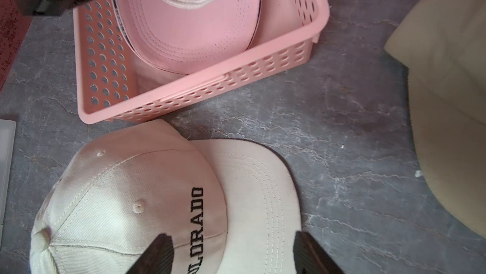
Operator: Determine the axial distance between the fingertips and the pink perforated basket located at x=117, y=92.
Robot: It's 192 mm.
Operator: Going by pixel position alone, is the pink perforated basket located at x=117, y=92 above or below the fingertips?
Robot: In the photo, the pink perforated basket located at x=117, y=92 is above the fingertips.
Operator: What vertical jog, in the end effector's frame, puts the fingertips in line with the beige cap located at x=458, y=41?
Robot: The gripper should go 74 mm up.
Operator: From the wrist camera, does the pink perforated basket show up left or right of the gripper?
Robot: My answer: left.
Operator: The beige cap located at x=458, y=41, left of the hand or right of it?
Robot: Going by the photo, right.
